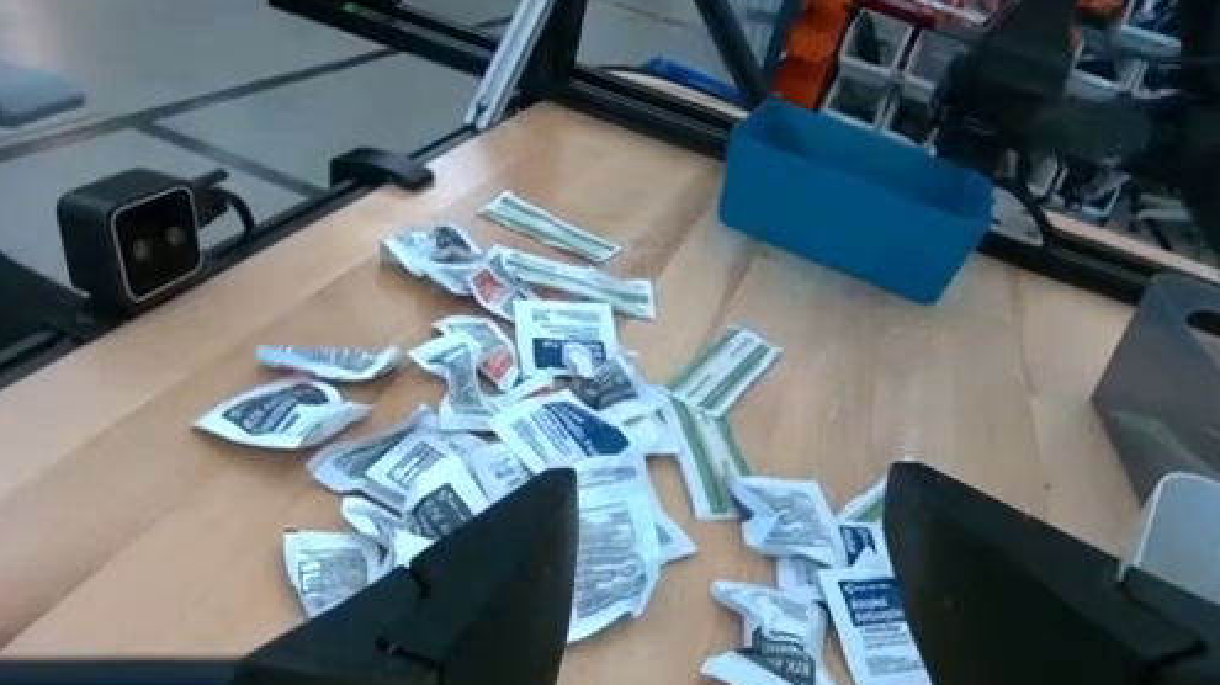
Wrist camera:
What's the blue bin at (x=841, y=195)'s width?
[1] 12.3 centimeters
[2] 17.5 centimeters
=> [2]
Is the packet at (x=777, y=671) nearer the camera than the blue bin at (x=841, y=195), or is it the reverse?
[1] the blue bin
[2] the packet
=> [2]
